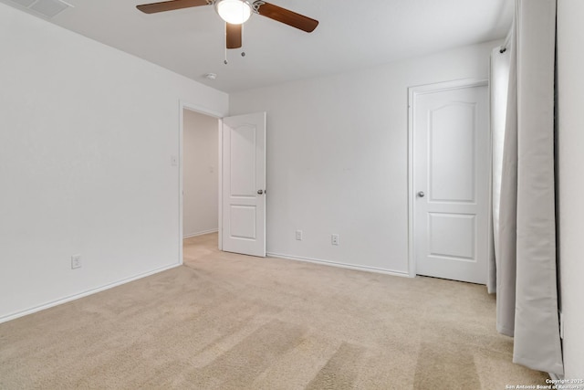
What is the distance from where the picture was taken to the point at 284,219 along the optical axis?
4184 mm

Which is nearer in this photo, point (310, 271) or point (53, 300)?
point (53, 300)

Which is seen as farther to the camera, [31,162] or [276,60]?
[276,60]

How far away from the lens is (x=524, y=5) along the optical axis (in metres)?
1.48

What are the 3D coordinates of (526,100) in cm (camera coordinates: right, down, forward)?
(115, -47, 147)

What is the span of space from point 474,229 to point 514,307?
1.49m

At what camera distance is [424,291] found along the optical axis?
9.52 feet

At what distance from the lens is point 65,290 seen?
270 cm

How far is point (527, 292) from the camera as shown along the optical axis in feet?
4.76

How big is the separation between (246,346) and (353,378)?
2.28ft

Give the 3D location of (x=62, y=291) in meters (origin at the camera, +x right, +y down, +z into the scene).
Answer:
(-2.05, 0.86, 2.68)

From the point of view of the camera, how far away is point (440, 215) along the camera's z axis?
128 inches

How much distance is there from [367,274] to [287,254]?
45.7 inches

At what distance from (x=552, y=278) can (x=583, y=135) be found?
671 mm

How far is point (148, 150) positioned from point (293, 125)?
183 cm

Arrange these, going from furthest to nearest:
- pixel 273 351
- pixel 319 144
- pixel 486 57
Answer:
1. pixel 319 144
2. pixel 486 57
3. pixel 273 351

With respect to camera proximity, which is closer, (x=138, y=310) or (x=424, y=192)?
(x=138, y=310)

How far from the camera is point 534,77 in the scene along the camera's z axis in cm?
145

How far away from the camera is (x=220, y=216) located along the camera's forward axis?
462 centimetres

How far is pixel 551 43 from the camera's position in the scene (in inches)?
55.2

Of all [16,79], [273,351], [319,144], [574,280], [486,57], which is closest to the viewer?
[574,280]

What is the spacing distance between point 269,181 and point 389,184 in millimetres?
1658

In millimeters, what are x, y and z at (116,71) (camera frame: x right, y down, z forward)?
(-1811, -1270, 3094)
